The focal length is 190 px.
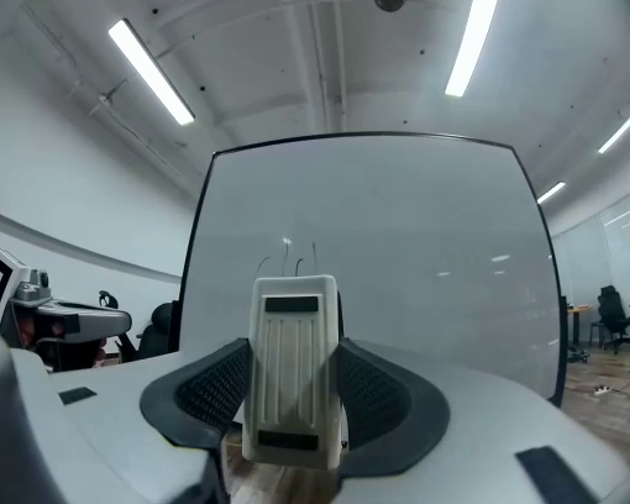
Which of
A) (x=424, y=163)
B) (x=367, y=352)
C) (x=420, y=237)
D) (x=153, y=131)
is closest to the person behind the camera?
(x=367, y=352)

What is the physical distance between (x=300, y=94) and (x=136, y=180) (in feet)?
8.659

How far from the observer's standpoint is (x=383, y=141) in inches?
21.98

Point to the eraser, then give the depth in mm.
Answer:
(295, 366), 92 mm

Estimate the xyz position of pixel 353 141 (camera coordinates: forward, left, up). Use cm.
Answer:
(57.2, -13.7, 37.3)

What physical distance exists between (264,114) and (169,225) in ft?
8.210

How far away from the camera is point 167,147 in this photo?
7.065ft

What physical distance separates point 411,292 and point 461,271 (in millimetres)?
151

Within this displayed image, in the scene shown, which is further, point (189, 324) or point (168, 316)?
point (168, 316)

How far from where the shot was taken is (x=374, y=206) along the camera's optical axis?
496 mm

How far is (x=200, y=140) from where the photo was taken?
2262 millimetres

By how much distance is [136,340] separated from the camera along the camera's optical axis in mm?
1688

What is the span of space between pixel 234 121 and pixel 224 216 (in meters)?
2.487

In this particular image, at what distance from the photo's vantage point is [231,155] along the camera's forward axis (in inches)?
24.77

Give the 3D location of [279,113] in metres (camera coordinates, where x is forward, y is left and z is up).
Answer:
(2.124, 0.449, 1.875)

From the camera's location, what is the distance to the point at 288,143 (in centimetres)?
60.4

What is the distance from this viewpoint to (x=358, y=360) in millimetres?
79

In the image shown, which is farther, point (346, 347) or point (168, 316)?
point (168, 316)
